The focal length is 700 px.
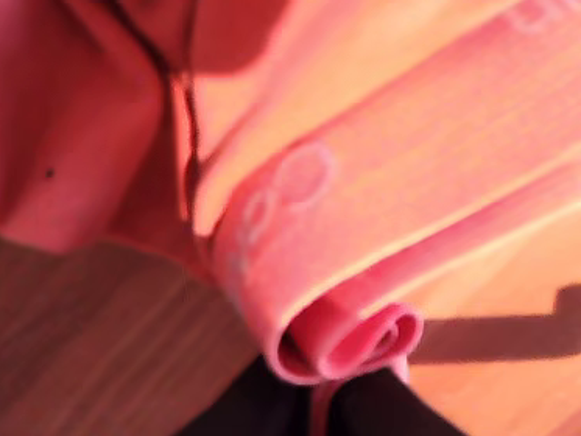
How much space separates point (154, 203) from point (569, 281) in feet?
0.275

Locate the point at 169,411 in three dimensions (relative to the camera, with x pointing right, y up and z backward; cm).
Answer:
(-2.6, -4.2, -15.4)

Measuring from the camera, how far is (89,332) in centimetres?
14.4

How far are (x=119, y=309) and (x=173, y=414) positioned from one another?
0.029 meters

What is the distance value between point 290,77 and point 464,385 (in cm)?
8.6

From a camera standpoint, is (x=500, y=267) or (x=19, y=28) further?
(x=500, y=267)

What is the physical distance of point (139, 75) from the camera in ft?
0.354

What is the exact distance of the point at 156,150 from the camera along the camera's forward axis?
11.4cm

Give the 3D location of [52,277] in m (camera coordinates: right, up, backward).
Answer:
(-0.046, -0.012, -0.137)

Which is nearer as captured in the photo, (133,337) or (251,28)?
(251,28)

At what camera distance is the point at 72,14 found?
106mm

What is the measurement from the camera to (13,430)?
0.507ft

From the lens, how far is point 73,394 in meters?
0.151

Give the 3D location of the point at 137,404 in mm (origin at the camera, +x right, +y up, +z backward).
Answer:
(-32, -40, -153)

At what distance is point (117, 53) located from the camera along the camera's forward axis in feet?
0.352

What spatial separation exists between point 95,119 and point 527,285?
90 millimetres

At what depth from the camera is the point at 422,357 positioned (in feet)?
0.491

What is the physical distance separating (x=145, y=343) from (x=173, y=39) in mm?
67

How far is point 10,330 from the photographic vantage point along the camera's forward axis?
143mm

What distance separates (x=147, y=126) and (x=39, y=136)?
0.057 feet

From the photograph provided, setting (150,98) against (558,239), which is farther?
(558,239)
